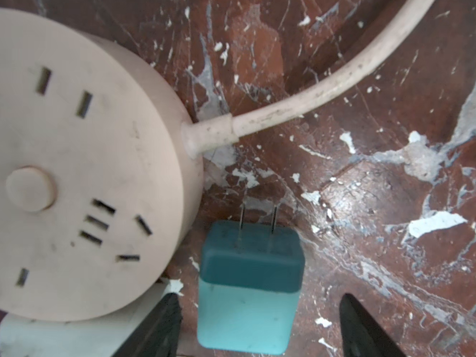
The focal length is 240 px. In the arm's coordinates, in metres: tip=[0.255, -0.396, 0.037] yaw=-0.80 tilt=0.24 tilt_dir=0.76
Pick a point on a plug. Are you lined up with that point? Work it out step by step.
Plug: pixel (250, 292)
Where the gripper would land: (260, 307)
Gap right in the picture ≈ -0.004 m
Gap up in the picture ≈ 0.006 m
Picture right, in the arm's axes = (cos(yaw), sin(yaw)) = (cos(-0.80), sin(-0.80)) = (0.697, -0.717)
Picture up, in the arm's axes = (-sin(yaw), cos(yaw)) = (0.717, 0.697)
Move = gap right · picture right + gap up · picture up = -0.004 · (0.697, -0.717) + 0.006 · (0.717, 0.697) = (0.002, 0.007) m
Goal = tip + move = (0.255, -0.396) + (0.002, 0.007) = (0.257, -0.389) m
Length of the move = √(0.002² + 0.007²) = 0.007 m
Lined up (within 0.02 m)? 0.007 < 0.02, so yes
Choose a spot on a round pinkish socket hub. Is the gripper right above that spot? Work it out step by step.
Round pinkish socket hub: pixel (42, 165)
Where the gripper would land: (260, 307)
Gap right in the picture ≈ -0.071 m
Gap up in the picture ≈ 0.055 m
Picture right, in the arm's axes = (cos(yaw), sin(yaw)) = (cos(-0.80), sin(-0.80)) = (0.697, -0.717)
Picture up, in the arm's axes = (-sin(yaw), cos(yaw)) = (0.717, 0.697)
Move = gap right · picture right + gap up · picture up = -0.071 · (0.697, -0.717) + 0.055 · (0.717, 0.697) = (-0.010, 0.089) m
Goal = tip + move = (0.255, -0.396) + (-0.010, 0.089) = (0.245, -0.307) m
Length of the move = √((-0.010)² + 0.089²) = 0.090 m
Lined up (within 0.02 m)? 0.090 ≥ 0.02, so no
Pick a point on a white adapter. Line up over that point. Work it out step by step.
White adapter: pixel (68, 348)
Where the gripper would land: (260, 307)
Gap right in the picture ≈ -0.075 m
Gap up in the picture ≈ -0.013 m
Picture right, in the arm's axes = (cos(yaw), sin(yaw)) = (cos(-0.80), sin(-0.80)) = (0.697, -0.717)
Picture up, in the arm's axes = (-sin(yaw), cos(yaw)) = (0.717, 0.697)
Move = gap right · picture right + gap up · picture up = -0.075 · (0.697, -0.717) + (-0.013) · (0.717, 0.697) = (-0.062, 0.045) m
Goal = tip + move = (0.255, -0.396) + (-0.062, 0.045) = (0.193, -0.351) m
Length of the move = √((-0.062)² + 0.045²) = 0.077 m
Lined up already (within 0.02 m)? 0.077 ≥ 0.02, so no
